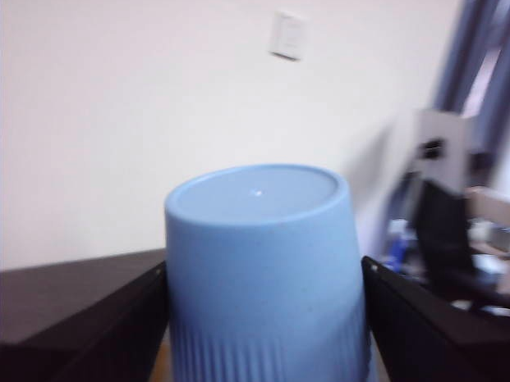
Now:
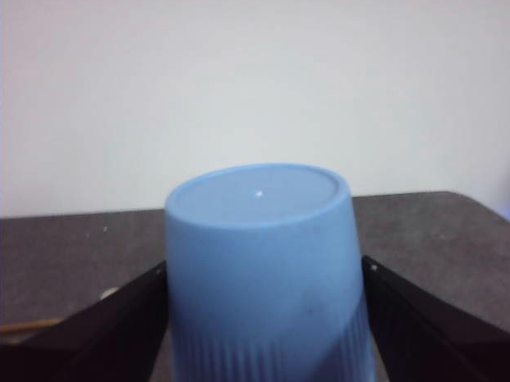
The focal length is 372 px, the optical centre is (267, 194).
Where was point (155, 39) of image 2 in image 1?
[13, 107]
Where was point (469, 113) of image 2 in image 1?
hidden
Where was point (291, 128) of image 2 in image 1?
[148, 187]
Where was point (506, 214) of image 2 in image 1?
hidden
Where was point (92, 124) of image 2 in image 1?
out of view
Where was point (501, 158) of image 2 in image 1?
hidden
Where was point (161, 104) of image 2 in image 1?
[15, 167]
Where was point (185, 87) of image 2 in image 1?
[42, 151]
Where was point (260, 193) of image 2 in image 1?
moved
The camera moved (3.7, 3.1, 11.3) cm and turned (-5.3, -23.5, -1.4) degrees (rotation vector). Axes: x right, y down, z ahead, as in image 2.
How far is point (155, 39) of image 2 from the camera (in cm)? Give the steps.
Same point in image 1: (13, 107)
Lens distortion: small
Without the rotation = (13, 107) rotated by (5.3, 23.5, 1.4) degrees = (195, 83)
Disparity in y = 83 - 39 = 44 px
Pixels from centre = 83 - 194 = -111 px
Depth = (focal length * move down - pixels from centre * move ahead) / disparity = (372 * 3.1 - (-111) * 11.3) / 44 = (1153.2 - (-1254.3)) / 44 = 2407.5 / 44 = 54.7 cm
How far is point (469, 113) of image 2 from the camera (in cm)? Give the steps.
Same point in image 1: hidden, so can't triangulate
Depth ~ 74.2 cm
